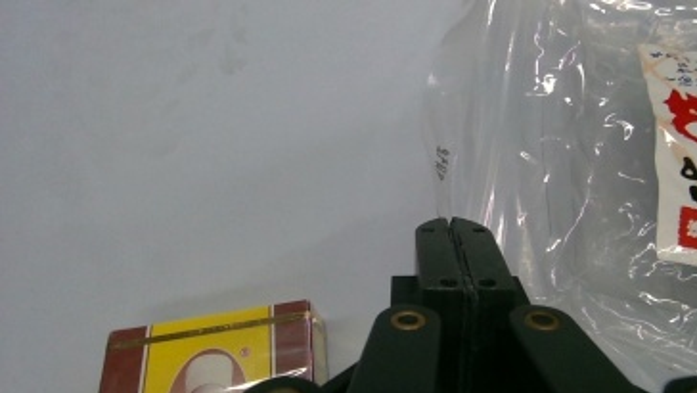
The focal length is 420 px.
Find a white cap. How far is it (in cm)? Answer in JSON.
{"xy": [209, 369], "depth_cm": 11.2}
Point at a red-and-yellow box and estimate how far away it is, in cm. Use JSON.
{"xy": [184, 365], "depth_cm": 11.2}
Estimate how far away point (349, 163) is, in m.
0.170
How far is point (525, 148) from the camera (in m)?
0.176
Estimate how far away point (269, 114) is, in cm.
18.2
